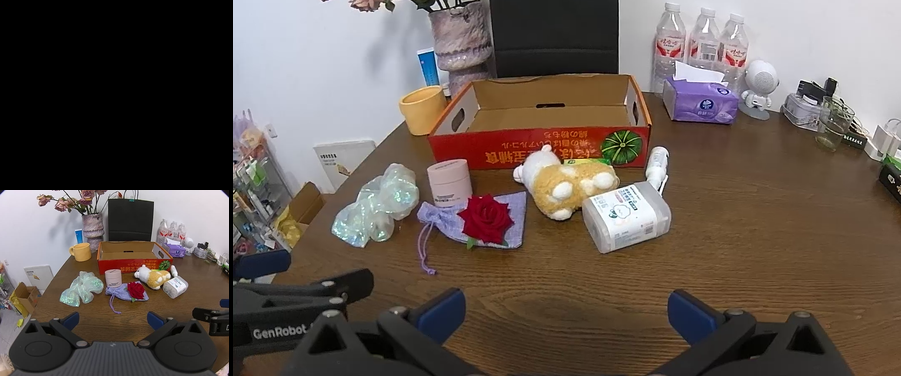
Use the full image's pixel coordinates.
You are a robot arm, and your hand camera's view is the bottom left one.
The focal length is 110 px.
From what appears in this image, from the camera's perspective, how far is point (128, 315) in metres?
0.300

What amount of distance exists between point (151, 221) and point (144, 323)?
21.24 inches

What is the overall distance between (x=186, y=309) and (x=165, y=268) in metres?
0.217

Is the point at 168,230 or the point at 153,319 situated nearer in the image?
the point at 153,319

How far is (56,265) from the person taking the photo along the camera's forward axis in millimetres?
889

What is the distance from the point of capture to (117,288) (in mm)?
351

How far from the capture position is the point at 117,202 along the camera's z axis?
453 mm

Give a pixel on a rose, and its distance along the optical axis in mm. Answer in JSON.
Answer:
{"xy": [135, 290], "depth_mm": 311}

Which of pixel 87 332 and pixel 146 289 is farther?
pixel 146 289

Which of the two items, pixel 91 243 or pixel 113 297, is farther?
pixel 91 243

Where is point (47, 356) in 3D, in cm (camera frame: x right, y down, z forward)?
(-3.5, 3.8, 4.0)

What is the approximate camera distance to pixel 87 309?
1.044 ft

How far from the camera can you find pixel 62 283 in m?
0.421

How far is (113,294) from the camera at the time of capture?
0.330 meters

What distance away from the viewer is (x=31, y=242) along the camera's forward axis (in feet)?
2.362

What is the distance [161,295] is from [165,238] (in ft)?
1.549

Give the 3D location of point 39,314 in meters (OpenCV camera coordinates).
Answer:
(-0.257, 0.097, 0.301)

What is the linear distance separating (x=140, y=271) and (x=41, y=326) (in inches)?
14.78
